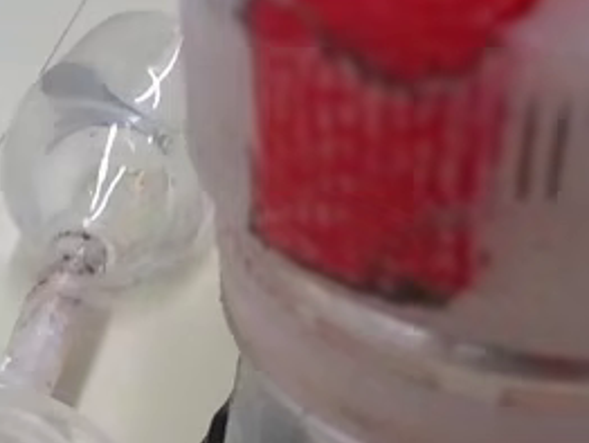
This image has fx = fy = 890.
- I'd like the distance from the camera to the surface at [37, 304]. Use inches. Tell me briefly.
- The surface at [37, 304] is at a depth of 10.1 in.
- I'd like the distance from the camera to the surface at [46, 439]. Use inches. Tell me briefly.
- The surface at [46, 439] is at a depth of 8.6 in.
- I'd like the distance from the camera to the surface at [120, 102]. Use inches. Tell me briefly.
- The surface at [120, 102] is at a depth of 11.8 in.
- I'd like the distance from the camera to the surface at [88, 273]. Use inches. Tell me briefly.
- The surface at [88, 273] is at a depth of 10.8 in.
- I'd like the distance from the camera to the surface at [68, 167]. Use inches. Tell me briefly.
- The surface at [68, 167] is at a depth of 11.5 in.
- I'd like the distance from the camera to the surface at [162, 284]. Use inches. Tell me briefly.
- The surface at [162, 284] is at a depth of 12.2 in.
